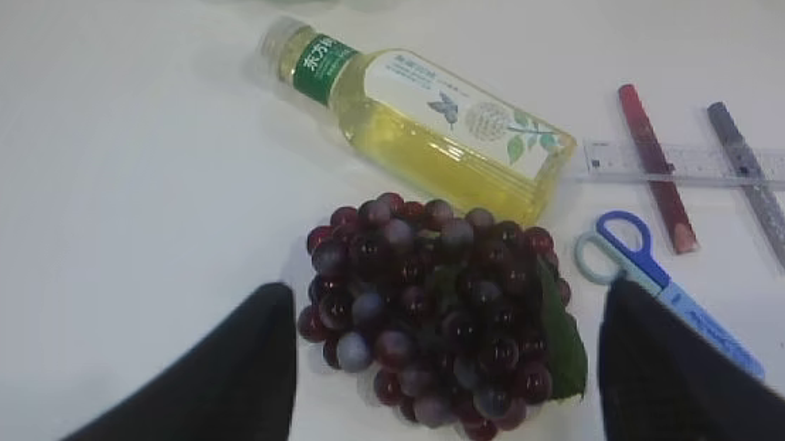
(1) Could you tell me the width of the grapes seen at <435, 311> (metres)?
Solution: Roughly 0.140 m
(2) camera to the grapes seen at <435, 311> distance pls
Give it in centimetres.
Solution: Roughly 34.4 cm
